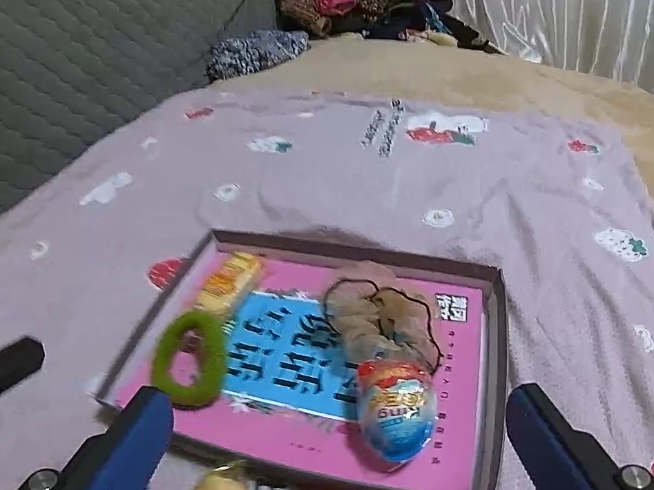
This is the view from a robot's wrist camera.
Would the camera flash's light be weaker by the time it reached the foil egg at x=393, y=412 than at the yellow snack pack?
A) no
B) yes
A
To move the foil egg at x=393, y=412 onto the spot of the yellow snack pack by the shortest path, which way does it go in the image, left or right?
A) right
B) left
B
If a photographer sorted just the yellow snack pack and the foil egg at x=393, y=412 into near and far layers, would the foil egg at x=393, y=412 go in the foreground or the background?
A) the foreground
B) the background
A
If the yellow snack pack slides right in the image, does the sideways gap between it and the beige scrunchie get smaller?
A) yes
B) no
A
